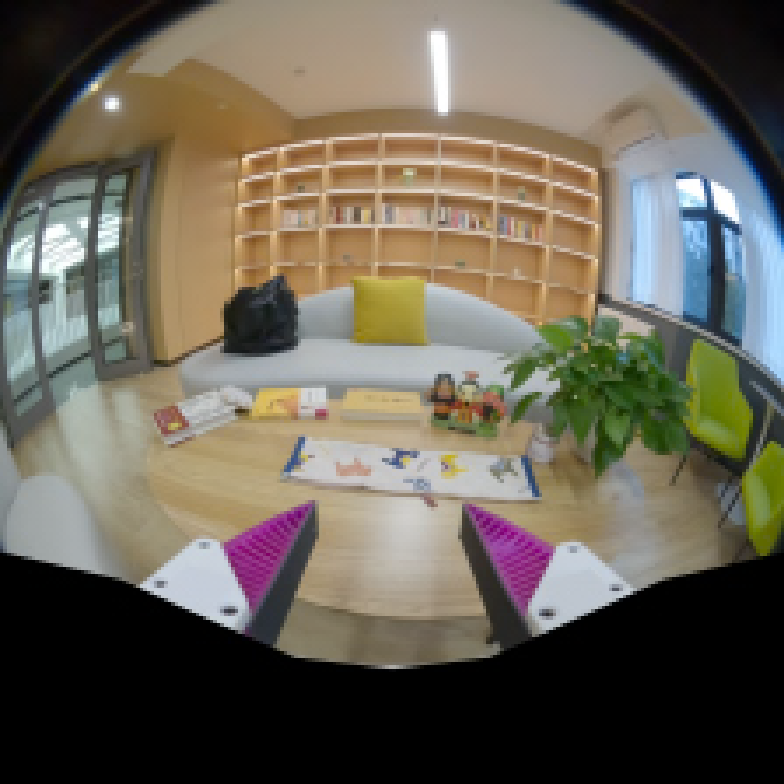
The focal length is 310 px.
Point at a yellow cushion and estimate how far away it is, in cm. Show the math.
Location: (386, 313)
Opposite edges: (355, 311), (421, 311)
Apparent size = 421 - 355 = 66 px
True size ~ 35.4 cm
Distance = focal length * true size / apparent size = 310 * 35.4 / 66 = 166.3 cm
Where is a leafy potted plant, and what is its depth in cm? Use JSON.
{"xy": [614, 393], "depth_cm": 44.0}
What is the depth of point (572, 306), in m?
2.862
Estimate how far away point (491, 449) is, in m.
0.669
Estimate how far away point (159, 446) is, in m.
0.558
